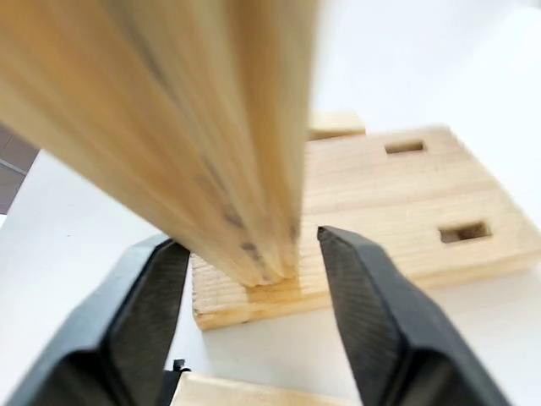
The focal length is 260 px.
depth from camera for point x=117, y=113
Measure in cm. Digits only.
4.0
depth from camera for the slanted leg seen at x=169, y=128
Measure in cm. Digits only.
4.3
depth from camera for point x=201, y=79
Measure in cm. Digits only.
3.7
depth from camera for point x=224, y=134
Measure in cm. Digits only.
4.7
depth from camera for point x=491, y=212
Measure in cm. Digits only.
15.6
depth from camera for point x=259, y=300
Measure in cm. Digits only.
13.8
